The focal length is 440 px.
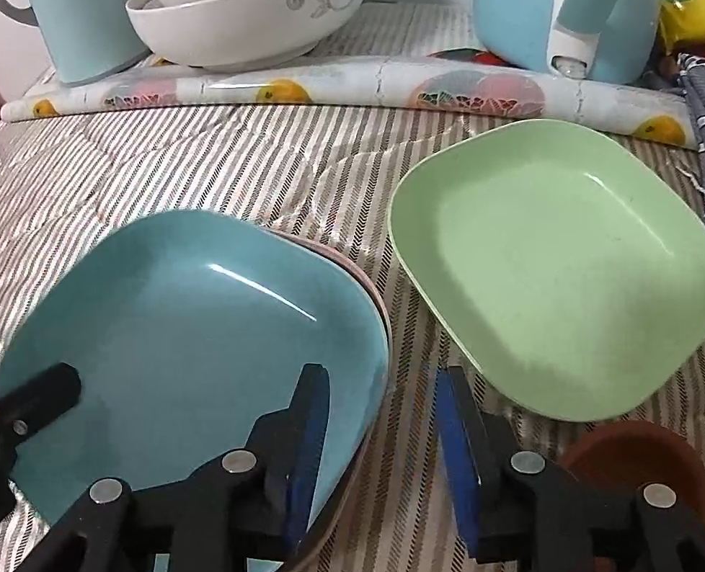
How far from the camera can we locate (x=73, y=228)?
24.4 centimetres

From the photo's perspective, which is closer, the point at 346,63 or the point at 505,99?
the point at 505,99

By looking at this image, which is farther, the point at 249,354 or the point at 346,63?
the point at 346,63

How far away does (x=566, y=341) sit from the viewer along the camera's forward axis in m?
0.176

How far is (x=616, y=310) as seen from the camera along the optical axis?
0.181m

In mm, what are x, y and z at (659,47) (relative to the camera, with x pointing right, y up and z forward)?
(239, 187, 250)

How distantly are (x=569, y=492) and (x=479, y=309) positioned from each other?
0.126 metres

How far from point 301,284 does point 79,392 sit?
10.2cm

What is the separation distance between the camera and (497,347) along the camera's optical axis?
176 millimetres

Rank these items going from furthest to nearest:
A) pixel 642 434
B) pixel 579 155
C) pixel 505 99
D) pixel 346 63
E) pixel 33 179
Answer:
pixel 33 179 → pixel 346 63 → pixel 505 99 → pixel 579 155 → pixel 642 434

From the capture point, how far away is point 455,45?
30.8cm

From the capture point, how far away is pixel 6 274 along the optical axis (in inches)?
9.16

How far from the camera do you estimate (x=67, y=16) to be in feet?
0.929

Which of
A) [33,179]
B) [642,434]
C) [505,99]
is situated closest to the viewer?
[642,434]

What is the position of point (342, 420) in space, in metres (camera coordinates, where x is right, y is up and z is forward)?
(-0.004, -0.044, 0.143)

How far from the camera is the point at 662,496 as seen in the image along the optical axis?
0.059 m

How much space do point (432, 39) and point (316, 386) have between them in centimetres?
31.2

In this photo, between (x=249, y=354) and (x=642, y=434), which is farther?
(x=249, y=354)

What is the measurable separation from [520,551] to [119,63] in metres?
0.450

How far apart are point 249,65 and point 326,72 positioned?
59 mm

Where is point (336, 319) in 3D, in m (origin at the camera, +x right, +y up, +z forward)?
(-0.006, -0.013, 0.166)

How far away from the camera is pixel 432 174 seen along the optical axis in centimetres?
20.1

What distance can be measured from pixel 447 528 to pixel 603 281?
134mm
